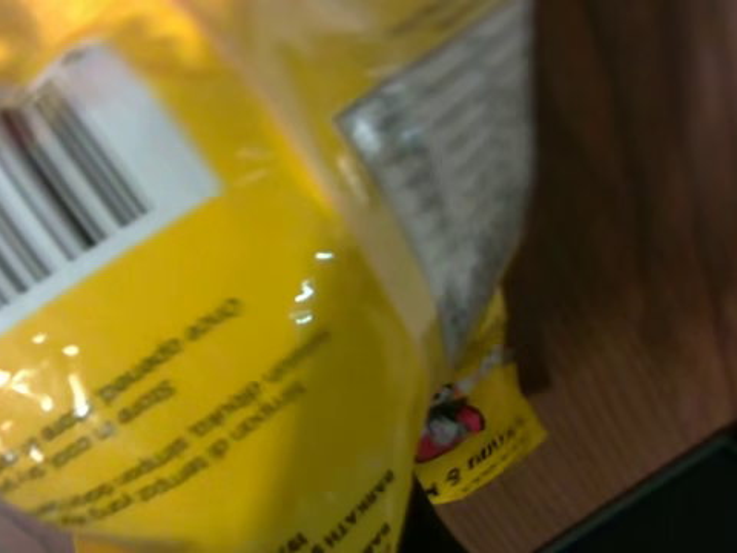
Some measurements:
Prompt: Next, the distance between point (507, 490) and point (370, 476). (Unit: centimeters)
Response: Approximately 10.7 cm

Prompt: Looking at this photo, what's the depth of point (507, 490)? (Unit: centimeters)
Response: Approximately 15.5 cm

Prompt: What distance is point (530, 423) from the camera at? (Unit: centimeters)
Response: Approximately 12.9 cm

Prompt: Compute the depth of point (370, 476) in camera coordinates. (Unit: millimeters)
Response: Approximately 64 mm

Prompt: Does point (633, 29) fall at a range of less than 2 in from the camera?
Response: No

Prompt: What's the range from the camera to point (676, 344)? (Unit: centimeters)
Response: Approximately 15.1 cm

